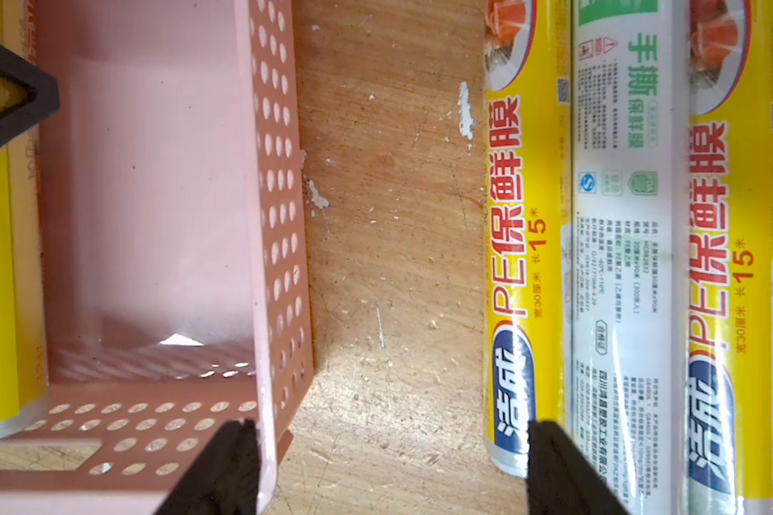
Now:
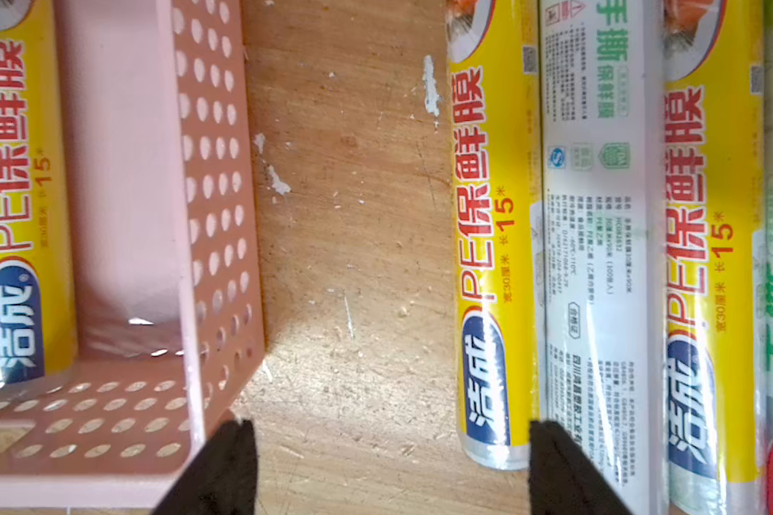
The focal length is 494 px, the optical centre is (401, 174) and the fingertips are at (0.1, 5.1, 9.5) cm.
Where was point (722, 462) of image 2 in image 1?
[739, 479]
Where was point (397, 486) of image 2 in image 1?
[421, 494]
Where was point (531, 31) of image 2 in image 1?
[565, 64]
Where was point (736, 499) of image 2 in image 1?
out of view
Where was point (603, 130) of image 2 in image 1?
[632, 158]
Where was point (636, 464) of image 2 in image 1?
[659, 478]
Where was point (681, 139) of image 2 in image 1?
[704, 170]
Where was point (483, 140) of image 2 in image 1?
[519, 164]
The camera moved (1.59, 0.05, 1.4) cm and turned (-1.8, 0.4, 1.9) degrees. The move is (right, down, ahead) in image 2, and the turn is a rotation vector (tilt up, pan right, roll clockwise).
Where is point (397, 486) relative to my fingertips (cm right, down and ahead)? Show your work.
Same point in image 1: (421, 494)
Lens distortion: small
With the camera's turn undone = (421, 494) rotated by (1.8, -0.4, -1.9) degrees = (427, 472)
Shift in x = 427 − 397 = 30 px
Pixels from centre = 427 − 401 = 26 px
Depth = (focal length × move right − pixels from centre × move ahead) / shift = (494 × 1.59 − 26 × 1.4) / 30 = (785.46 − 36.4) / 30 = 749.06 / 30 = 25.0 cm
Right of the camera ≈ -0.2 cm
Down from the camera ≈ 14.8 cm
Offset = (right, down, depth) − fingertips = (-0.2, 14.8, 25.0) − (0.1, 5.1, 9.5) = (-0.3, 9.7, 15.5) cm
Between the fingers? no
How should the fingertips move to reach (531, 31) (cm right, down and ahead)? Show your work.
Same point in image 1: (565, 64)
Lens distortion: small
With the camera's turn undone = (565, 64) rotated by (1.8, -0.4, -1.9) degrees = (558, 42)
Shift in x = 558 − 531 = 27 px
Pixels from centre = 558 − 401 = 157 px
Depth = (focal length × move right − pixels from centre × move ahead) / shift = (494 × 1.59 − 157 × 1.4) / 27 = (785.46 − 219.8) / 27 = 565.66 / 27 = 21.0 cm
Right of the camera ≈ 5.5 cm
Down from the camera ≈ -5.7 cm
Offset = (right, down, depth) − fingertips = (5.5, -5.7, 21.0) − (0.1, 5.1, 9.5) = (5.4, -10.8, 11.5) cm
Between the fingers? no
